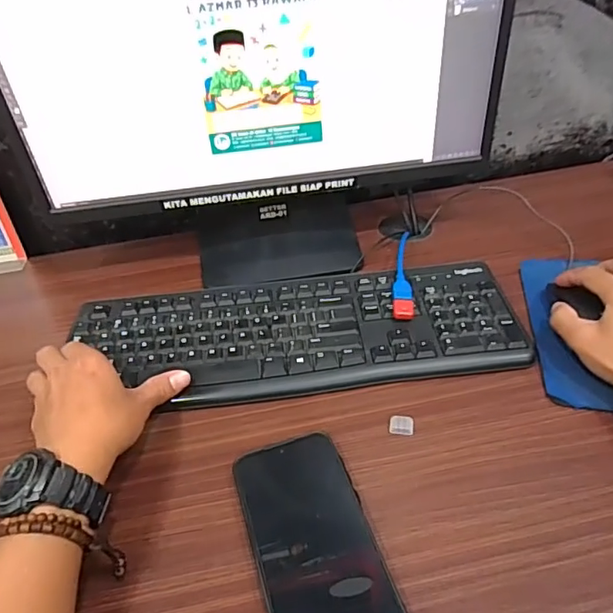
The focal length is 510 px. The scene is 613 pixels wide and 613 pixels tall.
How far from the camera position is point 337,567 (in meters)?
0.320

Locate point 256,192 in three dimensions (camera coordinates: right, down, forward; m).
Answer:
(-0.056, -0.127, 0.582)

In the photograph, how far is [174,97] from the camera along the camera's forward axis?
51.7 centimetres

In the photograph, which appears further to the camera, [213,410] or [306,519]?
[213,410]

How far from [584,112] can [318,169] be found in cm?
42.7

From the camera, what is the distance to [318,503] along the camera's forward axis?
0.355 metres

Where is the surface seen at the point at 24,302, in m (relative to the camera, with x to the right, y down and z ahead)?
(-0.351, -0.004, 0.637)

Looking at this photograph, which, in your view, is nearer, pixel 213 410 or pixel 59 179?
pixel 213 410

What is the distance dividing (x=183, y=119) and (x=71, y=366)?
27.9 cm

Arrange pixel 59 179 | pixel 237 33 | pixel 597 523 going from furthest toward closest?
pixel 59 179 → pixel 237 33 → pixel 597 523

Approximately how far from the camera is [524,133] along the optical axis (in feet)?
2.437

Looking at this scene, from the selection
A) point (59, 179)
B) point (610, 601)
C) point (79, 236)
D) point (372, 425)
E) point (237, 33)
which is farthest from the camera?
point (79, 236)

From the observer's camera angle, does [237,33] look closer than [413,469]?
No

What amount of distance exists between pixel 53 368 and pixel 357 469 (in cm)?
25.1

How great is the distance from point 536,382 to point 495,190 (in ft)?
0.935

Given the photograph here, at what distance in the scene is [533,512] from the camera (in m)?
0.357

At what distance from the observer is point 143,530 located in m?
0.365

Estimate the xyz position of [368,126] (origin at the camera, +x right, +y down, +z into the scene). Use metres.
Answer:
(0.066, -0.189, 0.555)

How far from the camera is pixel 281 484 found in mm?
369

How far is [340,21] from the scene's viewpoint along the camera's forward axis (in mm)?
496

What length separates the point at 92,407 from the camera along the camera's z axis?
35.4 centimetres

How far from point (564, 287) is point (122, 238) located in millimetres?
560

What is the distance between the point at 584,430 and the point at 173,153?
467 mm
